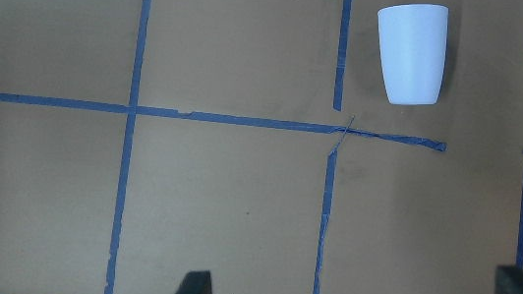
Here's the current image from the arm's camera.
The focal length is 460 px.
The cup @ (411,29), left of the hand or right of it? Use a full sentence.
To center on the cup @ (411,29), the arm must translate right.
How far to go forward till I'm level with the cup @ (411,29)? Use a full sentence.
To be level with the cup @ (411,29), the gripper must still advance 0.341m.
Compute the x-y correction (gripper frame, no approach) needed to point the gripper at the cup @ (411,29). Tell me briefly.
Shift 0.086m to the right and 0.113m up.
